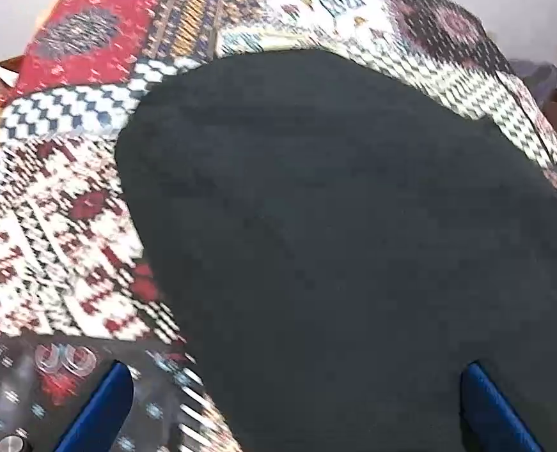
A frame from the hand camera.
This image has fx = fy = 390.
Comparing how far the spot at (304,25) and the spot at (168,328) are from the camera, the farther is the spot at (304,25).
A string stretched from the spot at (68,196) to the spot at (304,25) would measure 37.8 centimeters.
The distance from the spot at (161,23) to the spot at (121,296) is 40.9 centimeters.
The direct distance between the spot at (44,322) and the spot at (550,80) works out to 173.5 centimeters.
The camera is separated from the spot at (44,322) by 20.5 centimeters.
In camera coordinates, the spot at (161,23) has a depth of 46.6 centimeters.
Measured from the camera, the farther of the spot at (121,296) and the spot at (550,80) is the spot at (550,80).
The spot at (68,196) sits 29.6 centimeters from the camera.
